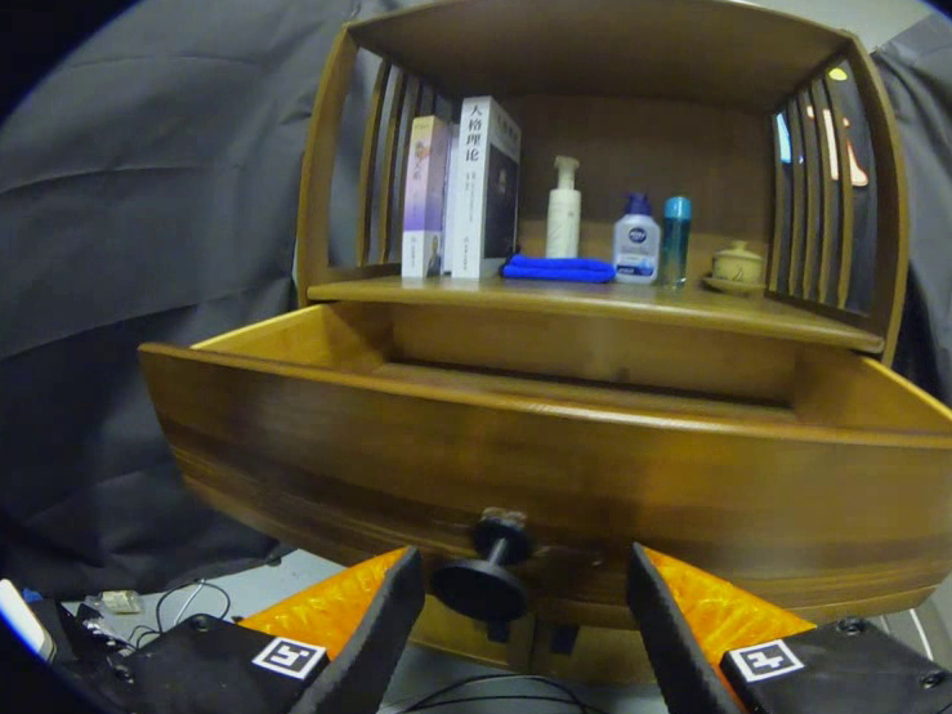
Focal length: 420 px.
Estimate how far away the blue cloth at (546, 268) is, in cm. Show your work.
Actual span ≈ 12.6 cm
Endpoints: (504, 266), (615, 272)
Span in the image = √((615 − 504)² + (272 − 266)²) = 111 px
Distance from the camera = focal length × actual span / span in the image = 420 × 12.6 / 111 = 47.7 cm
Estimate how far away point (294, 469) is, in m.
0.170
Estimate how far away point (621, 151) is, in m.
0.532
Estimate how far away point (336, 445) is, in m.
0.155
